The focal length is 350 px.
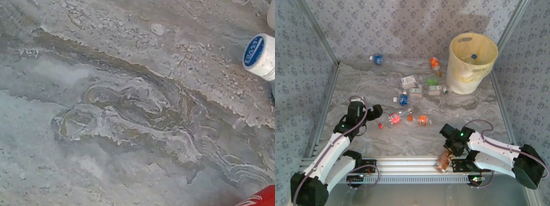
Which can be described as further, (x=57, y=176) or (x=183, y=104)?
(x=183, y=104)

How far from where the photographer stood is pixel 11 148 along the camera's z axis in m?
0.206

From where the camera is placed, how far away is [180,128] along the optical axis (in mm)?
246

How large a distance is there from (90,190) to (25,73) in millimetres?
83

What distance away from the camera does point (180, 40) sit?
0.267 m

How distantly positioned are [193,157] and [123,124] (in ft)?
0.183

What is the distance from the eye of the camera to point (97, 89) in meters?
0.234

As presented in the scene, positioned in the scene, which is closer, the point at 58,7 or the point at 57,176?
the point at 57,176

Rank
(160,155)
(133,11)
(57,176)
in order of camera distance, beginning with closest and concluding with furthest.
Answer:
(57,176) < (160,155) < (133,11)

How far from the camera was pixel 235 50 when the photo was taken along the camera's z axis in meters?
0.284

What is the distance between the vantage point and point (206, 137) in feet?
0.824

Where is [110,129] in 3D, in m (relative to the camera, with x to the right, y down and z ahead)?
(-0.017, 0.017, 0.229)

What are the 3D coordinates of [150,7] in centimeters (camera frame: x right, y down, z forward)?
(1.0, -7.5, 26.7)

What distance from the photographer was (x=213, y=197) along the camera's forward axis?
24.0 cm

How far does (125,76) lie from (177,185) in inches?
3.25

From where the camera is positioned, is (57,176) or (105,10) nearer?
(57,176)

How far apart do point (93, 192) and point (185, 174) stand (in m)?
0.064

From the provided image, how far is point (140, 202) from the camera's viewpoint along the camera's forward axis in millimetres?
222

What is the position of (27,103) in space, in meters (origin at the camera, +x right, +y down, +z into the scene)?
(-0.067, 0.000, 0.216)

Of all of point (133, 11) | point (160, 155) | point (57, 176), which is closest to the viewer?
point (57, 176)

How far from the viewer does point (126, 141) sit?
230 millimetres

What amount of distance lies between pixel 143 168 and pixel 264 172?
0.099 m

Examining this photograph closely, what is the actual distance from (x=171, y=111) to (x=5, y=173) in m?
0.115
